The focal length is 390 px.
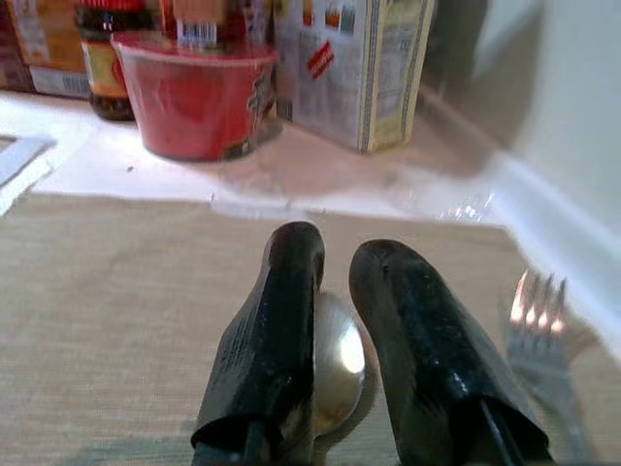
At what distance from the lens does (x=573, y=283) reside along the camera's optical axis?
233 mm

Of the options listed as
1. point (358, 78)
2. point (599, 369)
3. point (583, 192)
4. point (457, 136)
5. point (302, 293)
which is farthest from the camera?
point (457, 136)

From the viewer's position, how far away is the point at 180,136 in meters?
0.32

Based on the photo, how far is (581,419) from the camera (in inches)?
6.35

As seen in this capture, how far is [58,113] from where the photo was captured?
39.3 cm

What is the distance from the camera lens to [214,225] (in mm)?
253

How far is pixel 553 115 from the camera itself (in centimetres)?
28.9

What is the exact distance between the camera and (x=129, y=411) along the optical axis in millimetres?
143

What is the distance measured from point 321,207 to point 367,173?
0.08 metres

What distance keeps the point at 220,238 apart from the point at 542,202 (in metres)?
0.23

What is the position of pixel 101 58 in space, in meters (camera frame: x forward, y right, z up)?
(0.364, -0.196, 0.160)

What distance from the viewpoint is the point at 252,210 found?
277mm

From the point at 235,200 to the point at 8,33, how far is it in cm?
32.7

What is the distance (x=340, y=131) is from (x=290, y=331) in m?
0.35

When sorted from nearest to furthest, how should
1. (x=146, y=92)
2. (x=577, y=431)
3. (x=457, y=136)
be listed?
(x=577, y=431) → (x=146, y=92) → (x=457, y=136)

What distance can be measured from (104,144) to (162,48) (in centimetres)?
10.5

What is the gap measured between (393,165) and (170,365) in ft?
0.91

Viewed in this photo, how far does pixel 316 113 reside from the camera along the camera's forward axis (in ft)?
1.33

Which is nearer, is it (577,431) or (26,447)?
(26,447)

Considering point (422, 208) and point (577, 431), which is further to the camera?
point (422, 208)

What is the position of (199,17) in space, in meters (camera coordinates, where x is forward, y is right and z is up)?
(0.307, -0.088, 0.167)

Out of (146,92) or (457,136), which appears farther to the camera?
(457,136)

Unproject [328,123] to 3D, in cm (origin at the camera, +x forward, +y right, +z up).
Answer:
(40.0, 1.9, 10.8)
